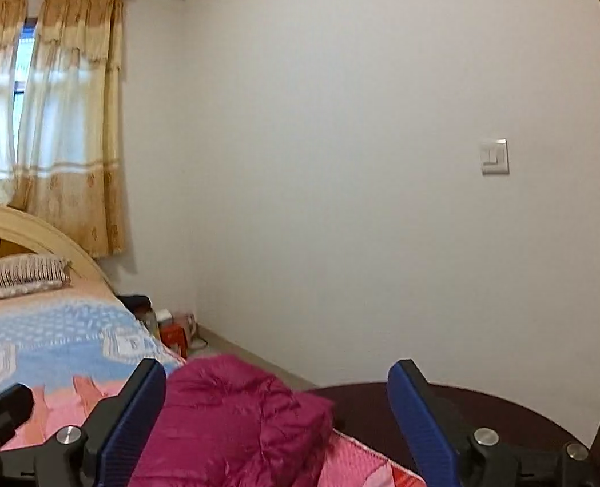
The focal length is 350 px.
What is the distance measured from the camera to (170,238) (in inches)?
90.48

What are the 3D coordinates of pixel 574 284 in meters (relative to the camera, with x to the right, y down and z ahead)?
(0.793, 0.100, 0.776)

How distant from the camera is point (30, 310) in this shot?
1.098 m

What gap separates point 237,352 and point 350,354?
902 millimetres

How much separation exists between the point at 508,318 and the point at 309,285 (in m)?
0.875

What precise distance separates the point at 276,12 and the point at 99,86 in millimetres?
1247

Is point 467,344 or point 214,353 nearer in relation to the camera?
point 467,344

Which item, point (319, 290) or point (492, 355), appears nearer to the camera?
point (492, 355)

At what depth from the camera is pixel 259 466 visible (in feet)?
1.117

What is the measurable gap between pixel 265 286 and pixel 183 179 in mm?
1082

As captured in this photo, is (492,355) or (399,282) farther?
(399,282)

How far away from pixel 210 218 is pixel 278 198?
2.113 ft

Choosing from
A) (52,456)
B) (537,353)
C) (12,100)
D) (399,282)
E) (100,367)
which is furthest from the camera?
(12,100)

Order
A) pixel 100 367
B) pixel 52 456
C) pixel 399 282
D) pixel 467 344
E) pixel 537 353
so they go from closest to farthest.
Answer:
pixel 52 456 → pixel 100 367 → pixel 537 353 → pixel 467 344 → pixel 399 282

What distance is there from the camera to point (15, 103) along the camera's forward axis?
1.562 meters

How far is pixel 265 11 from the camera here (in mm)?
1613

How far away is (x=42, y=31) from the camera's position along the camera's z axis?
62.17 inches

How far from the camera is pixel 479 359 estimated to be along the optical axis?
100.7 centimetres

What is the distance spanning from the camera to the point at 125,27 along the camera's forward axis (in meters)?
2.021

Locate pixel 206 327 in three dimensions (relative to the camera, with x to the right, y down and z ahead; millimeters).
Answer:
(-643, 582, 2320)

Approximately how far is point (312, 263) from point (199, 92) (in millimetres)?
1424

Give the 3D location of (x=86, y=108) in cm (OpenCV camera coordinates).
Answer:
(-135.5, -90.8, 184.9)

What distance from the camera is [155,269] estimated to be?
7.334ft
